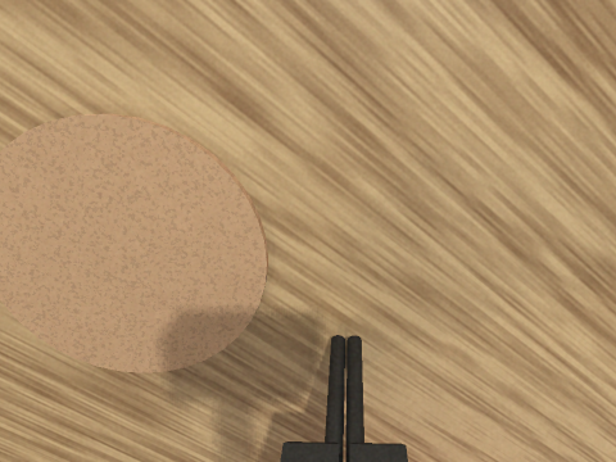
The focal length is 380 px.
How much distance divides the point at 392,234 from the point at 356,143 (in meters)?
0.034

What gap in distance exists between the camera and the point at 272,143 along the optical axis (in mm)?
121

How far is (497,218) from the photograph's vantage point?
0.126 metres

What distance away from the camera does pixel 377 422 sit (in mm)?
158

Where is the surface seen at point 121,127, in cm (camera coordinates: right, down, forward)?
(-5.4, -3.0, 11.8)

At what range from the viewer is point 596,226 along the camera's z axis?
12.5cm

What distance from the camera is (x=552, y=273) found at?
0.132 m

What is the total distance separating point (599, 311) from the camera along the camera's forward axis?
5.38 inches

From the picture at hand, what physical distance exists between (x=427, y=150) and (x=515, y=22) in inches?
1.72

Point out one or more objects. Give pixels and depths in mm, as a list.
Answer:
- coaster (121,243): 130 mm

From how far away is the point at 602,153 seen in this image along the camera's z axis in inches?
4.59

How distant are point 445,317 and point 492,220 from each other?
41 millimetres

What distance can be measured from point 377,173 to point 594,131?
0.072m

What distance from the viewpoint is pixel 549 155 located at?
0.387 ft

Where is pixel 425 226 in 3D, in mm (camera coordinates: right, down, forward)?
(41, -2, 128)
